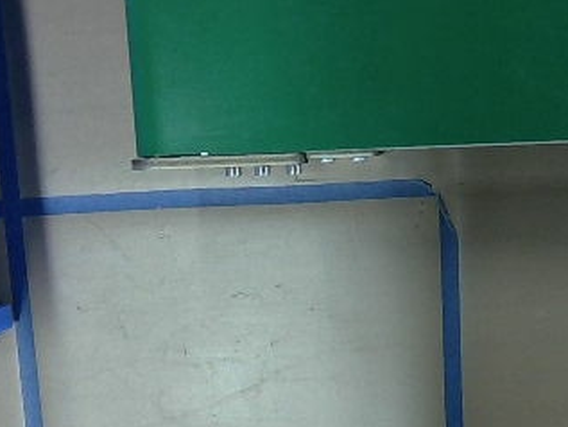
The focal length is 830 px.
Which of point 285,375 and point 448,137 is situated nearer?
point 448,137

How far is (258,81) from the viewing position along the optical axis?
38.9 centimetres

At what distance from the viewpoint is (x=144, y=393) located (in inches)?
18.84

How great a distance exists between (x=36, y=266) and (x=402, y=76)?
0.234 metres

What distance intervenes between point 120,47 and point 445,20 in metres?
0.183

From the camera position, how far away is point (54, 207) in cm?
47.7

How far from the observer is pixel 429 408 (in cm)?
46.0

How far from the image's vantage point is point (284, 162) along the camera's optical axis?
0.391 metres

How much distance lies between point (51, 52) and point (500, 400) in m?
0.312

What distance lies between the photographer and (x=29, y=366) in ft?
1.592

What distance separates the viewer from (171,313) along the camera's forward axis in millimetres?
474

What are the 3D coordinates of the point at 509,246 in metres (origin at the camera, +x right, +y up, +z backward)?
(0.125, -0.018, -0.450)

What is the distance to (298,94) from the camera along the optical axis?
1.269 ft

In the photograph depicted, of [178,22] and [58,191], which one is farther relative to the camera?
[58,191]

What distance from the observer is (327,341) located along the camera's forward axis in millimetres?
465

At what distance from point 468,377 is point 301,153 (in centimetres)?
16.7

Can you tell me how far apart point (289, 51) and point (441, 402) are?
0.699 feet

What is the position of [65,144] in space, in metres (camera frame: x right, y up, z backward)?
(-0.118, 0.037, -0.474)

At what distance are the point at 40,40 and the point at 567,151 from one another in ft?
0.953

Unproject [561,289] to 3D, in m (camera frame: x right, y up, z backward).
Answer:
(0.154, -0.042, -0.448)

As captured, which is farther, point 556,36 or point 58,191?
point 58,191
